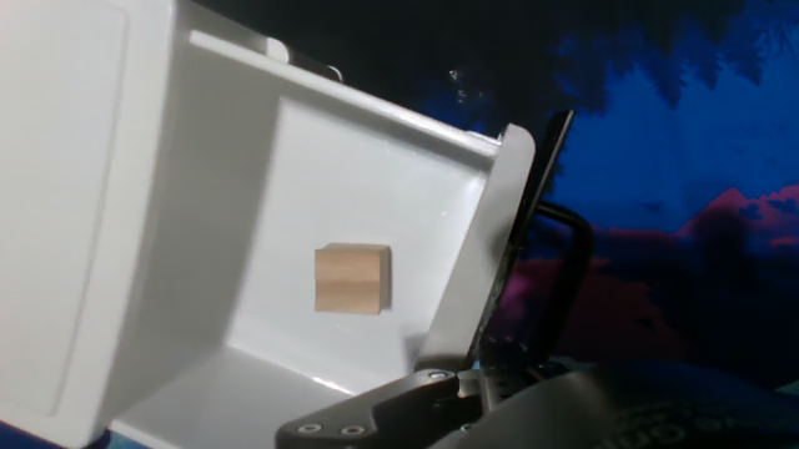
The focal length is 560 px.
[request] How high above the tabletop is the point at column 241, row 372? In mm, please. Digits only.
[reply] 108
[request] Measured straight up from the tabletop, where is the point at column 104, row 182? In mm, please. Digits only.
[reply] 190
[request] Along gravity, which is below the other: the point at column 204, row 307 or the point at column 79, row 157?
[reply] point at column 204, row 307
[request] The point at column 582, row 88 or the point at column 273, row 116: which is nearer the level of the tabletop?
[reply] point at column 582, row 88
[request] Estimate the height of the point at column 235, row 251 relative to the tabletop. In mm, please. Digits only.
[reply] 99
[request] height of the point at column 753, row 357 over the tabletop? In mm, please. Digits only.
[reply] 0
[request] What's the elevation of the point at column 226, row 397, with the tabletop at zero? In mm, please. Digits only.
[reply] 132
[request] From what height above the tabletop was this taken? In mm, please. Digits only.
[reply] 377
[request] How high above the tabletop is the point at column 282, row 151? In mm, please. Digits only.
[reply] 92
